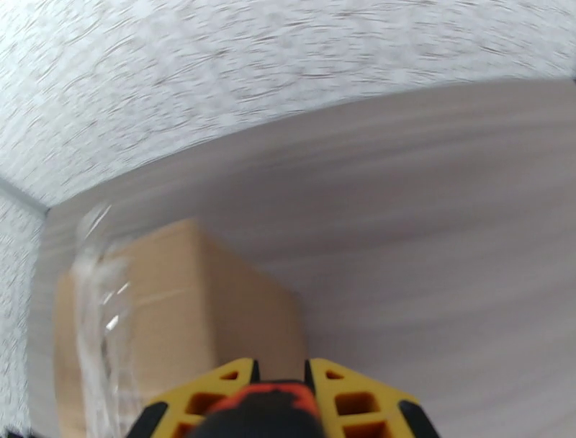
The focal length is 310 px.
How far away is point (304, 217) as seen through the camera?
0.303 metres

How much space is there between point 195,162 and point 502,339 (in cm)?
41.6

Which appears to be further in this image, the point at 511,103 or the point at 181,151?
the point at 181,151

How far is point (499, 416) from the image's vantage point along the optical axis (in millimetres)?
154

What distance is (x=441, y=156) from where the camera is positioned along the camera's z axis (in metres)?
0.272

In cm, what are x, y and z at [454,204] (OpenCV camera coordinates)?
(15.9, -1.6, 24.9)

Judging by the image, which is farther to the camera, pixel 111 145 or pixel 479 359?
pixel 111 145

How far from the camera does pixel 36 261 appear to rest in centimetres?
55.8

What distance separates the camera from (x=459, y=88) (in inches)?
11.68

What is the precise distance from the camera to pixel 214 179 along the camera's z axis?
1.222 feet

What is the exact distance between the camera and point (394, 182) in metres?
0.282

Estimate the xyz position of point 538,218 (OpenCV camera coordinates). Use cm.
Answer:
(24.3, -0.2, 20.6)

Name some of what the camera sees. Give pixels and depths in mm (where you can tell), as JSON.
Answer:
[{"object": "box", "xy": [180, 318]}, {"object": "red-and-black utility knife", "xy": [263, 407], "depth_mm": 55}]

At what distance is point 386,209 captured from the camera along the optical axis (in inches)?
10.78

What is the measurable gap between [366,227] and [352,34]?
0.214 m

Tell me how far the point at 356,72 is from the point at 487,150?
0.183 m

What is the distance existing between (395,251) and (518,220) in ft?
0.425

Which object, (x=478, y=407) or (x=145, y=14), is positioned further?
(x=145, y=14)
